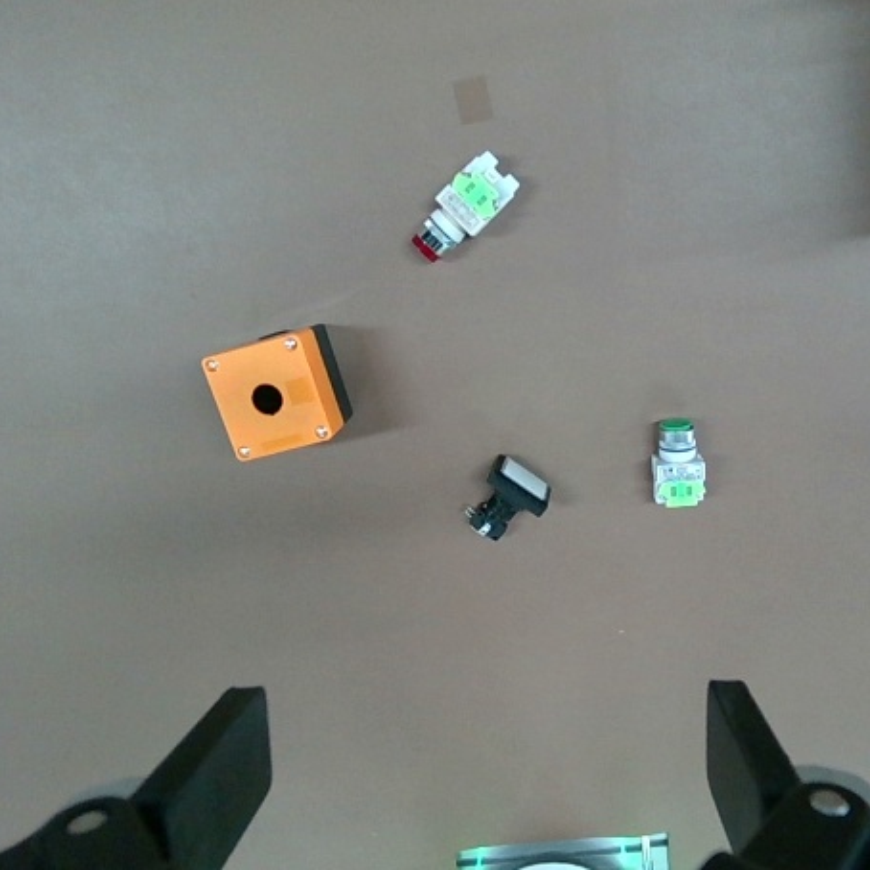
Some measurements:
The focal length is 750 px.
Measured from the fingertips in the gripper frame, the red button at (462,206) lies 4.4 centimetres left, 17.8 centimetres up and 36.8 centimetres forward.
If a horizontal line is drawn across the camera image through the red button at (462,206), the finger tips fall below it.
